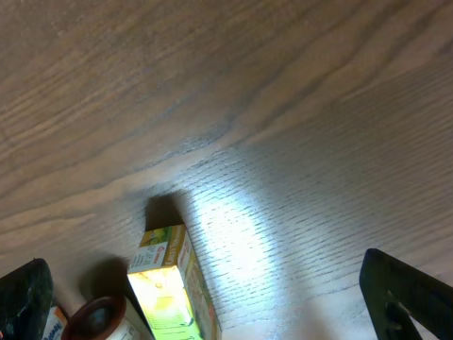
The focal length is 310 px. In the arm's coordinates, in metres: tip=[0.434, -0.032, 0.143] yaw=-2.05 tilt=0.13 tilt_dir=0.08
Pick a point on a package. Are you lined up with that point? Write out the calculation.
Package: at (165, 273)
Where the gripper would land: (213, 152)
Gap right in the image ~ -0.031 m
Gap up in the image ~ -0.075 m
Image right, in the arm's axes = (cos(yaw), sin(yaw)) = (cos(-2.05), sin(-2.05)) = (-0.461, -0.887)
Image up, in the arm's axes = (-sin(yaw), cos(yaw)) = (0.887, -0.461)
Move = gap right * image right + gap up * image up = -0.031 * (-0.461, -0.887) + (-0.075) * (0.887, -0.461) = (-0.052, 0.062) m
Target = tip + move = (0.434, -0.032) + (-0.052, 0.062) = (0.382, 0.030) m
Length of the move = sqrt((-0.052)**2 + 0.062**2) = 0.081 m
Lined up (within 0.02 m)? 0.081 >= 0.02, so no
